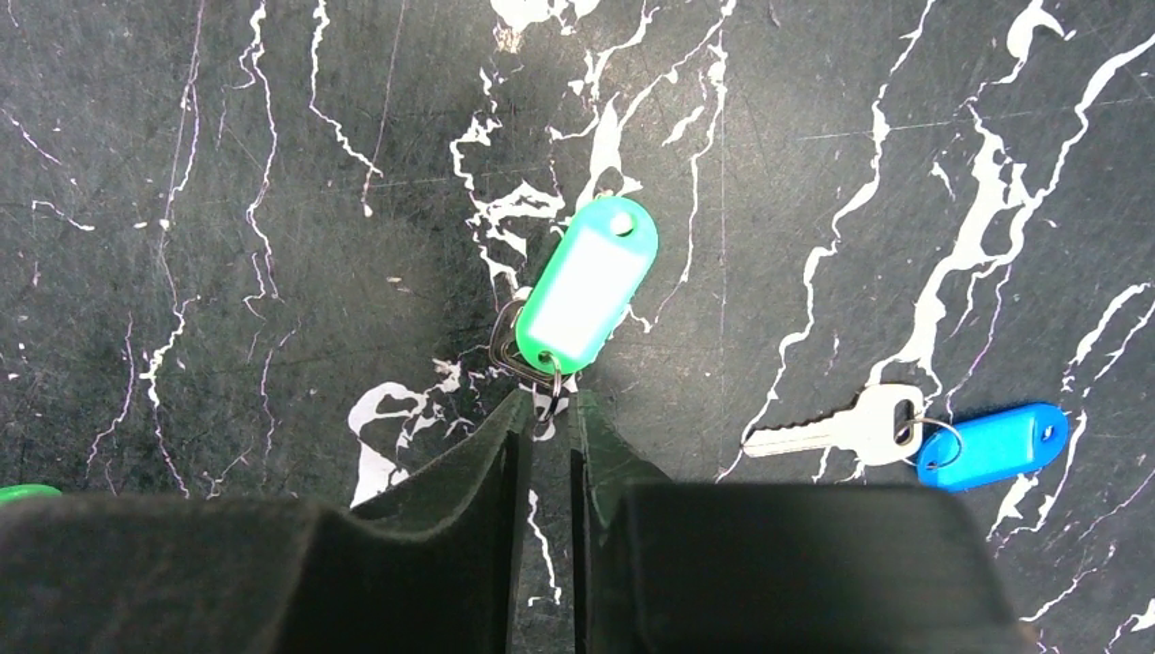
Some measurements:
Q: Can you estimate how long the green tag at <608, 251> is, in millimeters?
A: 48 mm
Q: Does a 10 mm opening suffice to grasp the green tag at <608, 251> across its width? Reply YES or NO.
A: NO
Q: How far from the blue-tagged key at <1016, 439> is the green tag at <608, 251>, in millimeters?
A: 137 mm
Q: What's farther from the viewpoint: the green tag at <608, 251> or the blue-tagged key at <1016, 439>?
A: the blue-tagged key
